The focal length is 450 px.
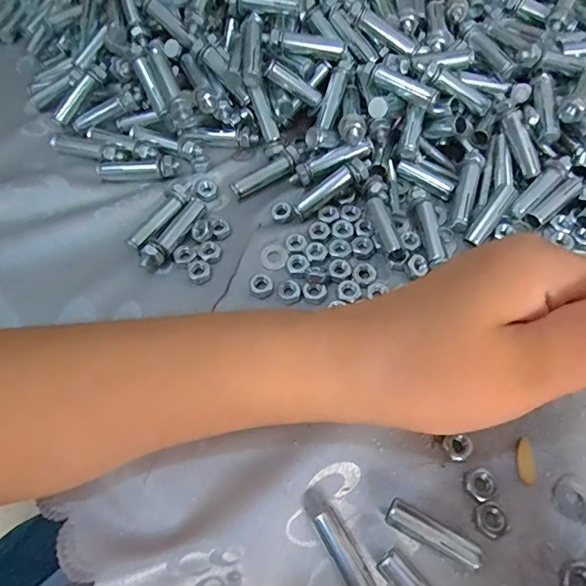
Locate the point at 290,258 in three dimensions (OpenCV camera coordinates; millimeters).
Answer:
(-1, -20, 266)

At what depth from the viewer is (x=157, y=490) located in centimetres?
20.7

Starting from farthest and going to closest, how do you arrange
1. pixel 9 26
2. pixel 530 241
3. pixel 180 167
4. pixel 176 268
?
pixel 9 26 → pixel 180 167 → pixel 176 268 → pixel 530 241

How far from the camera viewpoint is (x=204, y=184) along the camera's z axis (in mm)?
295

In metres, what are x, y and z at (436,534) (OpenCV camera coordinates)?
(0.060, 0.101, 0.188)

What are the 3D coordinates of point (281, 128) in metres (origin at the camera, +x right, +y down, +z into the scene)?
(-0.008, -0.118, 0.322)

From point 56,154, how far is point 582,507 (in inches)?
14.71

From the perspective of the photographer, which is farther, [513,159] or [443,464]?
[513,159]

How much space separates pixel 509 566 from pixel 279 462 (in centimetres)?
10.5

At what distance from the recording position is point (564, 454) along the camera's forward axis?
0.211 m

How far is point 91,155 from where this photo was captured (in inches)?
12.26

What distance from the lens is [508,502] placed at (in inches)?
7.88

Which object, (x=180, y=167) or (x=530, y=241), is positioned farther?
(x=180, y=167)

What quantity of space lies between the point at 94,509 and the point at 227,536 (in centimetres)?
7.0

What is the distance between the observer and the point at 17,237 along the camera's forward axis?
0.279 meters

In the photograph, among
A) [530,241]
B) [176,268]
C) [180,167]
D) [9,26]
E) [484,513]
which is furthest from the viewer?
[9,26]

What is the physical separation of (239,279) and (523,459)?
0.557ft

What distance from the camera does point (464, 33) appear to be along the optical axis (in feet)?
0.988

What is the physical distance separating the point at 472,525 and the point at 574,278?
123 mm

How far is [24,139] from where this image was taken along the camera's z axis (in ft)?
1.067

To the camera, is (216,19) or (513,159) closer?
(513,159)

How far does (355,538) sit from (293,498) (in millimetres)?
31

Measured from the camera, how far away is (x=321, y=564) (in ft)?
0.626
